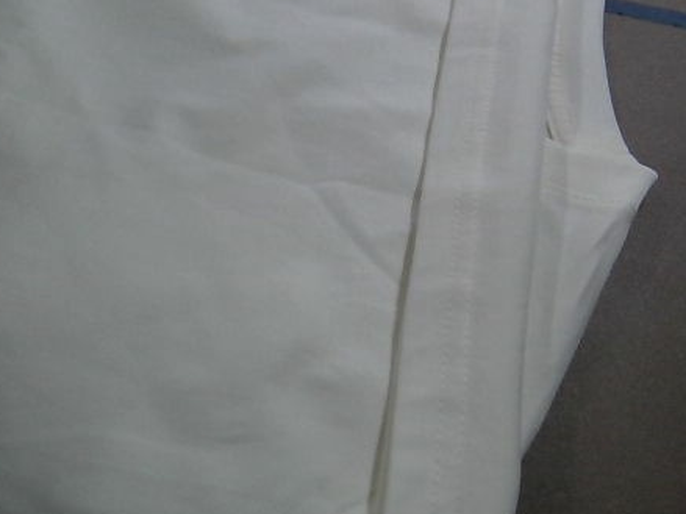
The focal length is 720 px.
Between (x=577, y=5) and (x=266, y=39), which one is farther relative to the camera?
(x=577, y=5)

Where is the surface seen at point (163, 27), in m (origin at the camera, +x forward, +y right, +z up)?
(0.282, -0.068, 0.087)

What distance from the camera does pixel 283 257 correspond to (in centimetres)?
23.8

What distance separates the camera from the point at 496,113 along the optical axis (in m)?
0.277

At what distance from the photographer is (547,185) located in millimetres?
262

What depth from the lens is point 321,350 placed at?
22.2cm

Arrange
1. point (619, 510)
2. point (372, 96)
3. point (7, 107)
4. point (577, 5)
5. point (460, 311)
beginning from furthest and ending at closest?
point (577, 5) > point (372, 96) > point (7, 107) > point (460, 311) > point (619, 510)

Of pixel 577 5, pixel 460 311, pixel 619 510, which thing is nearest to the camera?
pixel 619 510

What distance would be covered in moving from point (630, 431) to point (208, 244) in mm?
146

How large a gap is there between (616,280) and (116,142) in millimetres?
178

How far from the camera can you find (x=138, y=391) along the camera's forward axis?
0.680 feet

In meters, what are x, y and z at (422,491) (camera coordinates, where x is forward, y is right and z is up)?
(0.201, 0.023, -0.067)

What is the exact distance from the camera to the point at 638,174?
268 mm

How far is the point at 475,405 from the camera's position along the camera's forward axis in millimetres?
215

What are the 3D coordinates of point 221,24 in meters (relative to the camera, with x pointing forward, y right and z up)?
(0.287, -0.047, 0.090)

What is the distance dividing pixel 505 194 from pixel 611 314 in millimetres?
56

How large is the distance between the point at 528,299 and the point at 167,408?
11.9 centimetres

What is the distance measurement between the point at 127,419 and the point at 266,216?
80 millimetres

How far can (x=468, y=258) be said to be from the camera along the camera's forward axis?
243 mm

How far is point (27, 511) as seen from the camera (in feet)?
0.614

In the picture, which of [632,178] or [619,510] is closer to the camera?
[619,510]

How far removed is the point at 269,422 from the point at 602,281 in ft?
0.400
